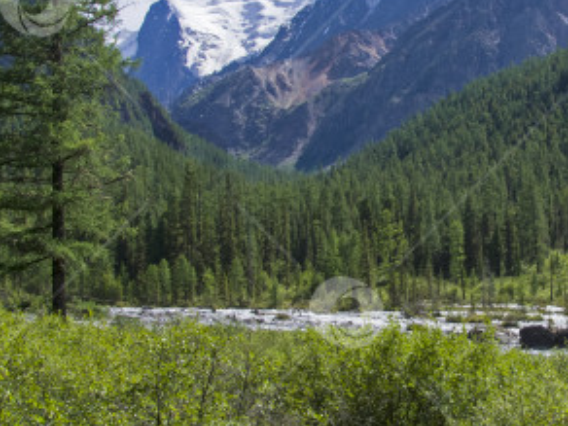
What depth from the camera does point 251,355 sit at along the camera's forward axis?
15065 mm

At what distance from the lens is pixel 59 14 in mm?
19813

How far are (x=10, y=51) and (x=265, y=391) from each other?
1157cm

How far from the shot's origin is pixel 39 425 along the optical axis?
7672mm

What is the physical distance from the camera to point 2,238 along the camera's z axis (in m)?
20.4

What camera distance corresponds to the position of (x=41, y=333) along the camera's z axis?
1379 centimetres

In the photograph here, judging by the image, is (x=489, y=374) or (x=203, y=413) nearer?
(x=203, y=413)

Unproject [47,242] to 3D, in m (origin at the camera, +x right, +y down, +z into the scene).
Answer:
(-4.95, 0.62, 19.85)

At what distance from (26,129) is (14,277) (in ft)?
13.7

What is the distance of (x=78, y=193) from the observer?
20.0 meters

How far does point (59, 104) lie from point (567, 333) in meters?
42.8

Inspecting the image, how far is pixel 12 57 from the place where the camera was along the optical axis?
2081 centimetres

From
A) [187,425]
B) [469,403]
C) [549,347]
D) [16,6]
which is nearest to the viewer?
[187,425]

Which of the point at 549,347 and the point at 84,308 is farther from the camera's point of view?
the point at 549,347

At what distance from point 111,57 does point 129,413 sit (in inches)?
497

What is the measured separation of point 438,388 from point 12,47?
12.0m

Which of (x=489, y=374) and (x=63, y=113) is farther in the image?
(x=63, y=113)

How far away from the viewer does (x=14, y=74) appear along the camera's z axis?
1991 centimetres

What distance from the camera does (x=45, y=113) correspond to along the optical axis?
65.6 ft

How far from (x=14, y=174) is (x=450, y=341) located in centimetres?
1071

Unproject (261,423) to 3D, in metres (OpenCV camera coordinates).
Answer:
(-0.23, 2.75, 11.43)

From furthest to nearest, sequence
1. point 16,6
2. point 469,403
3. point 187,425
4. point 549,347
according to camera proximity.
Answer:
point 549,347 > point 16,6 > point 469,403 > point 187,425

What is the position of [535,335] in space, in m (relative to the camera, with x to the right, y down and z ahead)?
(16.76, 8.23, 54.37)
